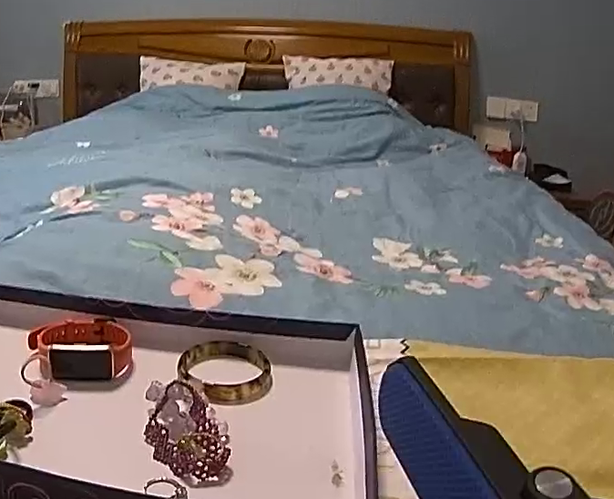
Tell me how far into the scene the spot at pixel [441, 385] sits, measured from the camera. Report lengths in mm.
376 mm
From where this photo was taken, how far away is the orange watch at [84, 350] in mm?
331 mm
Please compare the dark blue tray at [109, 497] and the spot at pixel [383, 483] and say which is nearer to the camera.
the dark blue tray at [109, 497]
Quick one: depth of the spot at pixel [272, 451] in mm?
303 mm
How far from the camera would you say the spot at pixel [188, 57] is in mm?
2250 mm
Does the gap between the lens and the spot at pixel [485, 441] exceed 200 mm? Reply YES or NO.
NO
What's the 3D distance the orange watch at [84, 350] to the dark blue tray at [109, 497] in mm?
135 mm
